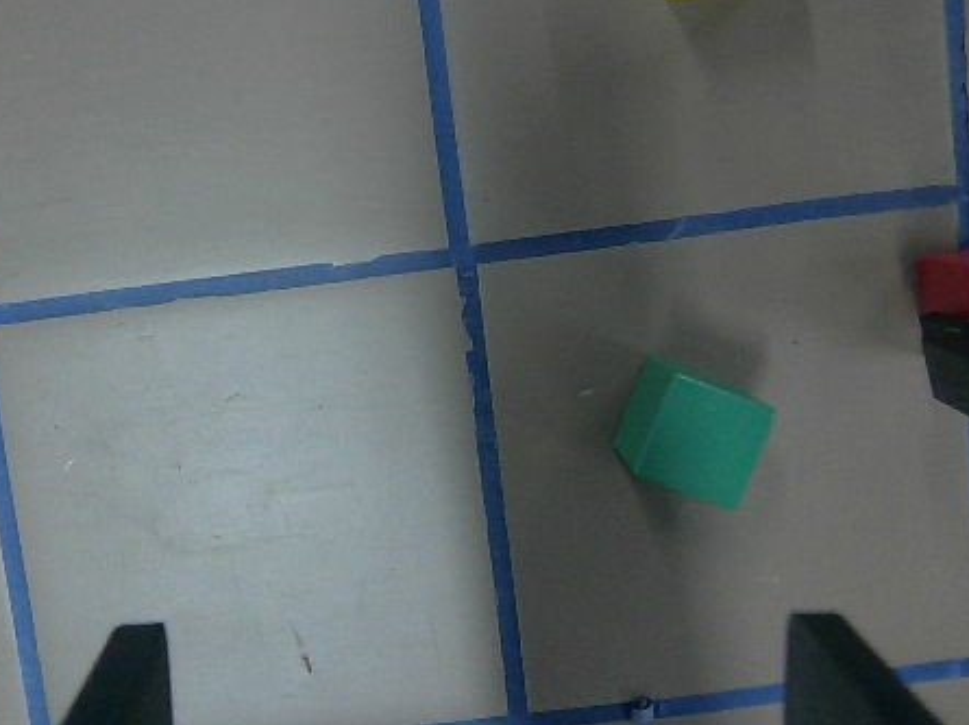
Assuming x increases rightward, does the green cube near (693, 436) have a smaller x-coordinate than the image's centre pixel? no
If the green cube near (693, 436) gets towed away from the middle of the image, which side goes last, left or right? left
